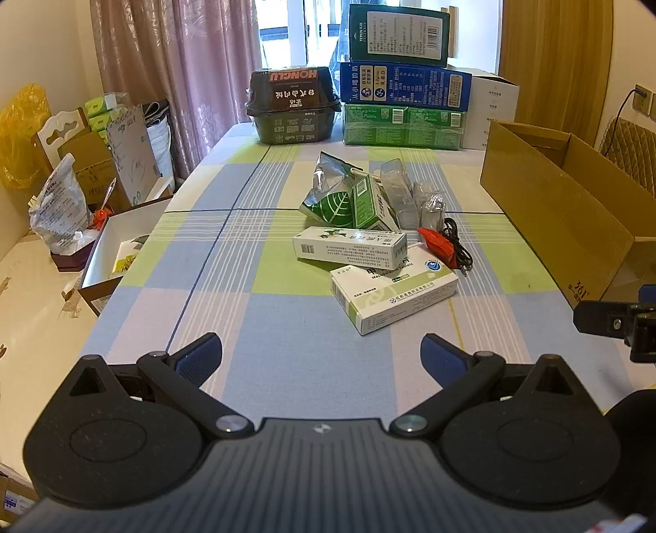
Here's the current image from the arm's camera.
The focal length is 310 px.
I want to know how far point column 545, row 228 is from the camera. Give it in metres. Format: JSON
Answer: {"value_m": 0.331}
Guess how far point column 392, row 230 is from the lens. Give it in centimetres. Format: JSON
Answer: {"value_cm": 34.5}
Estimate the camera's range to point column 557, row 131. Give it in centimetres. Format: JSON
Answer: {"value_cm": 41.5}
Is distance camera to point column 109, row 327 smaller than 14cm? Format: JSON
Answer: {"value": false}
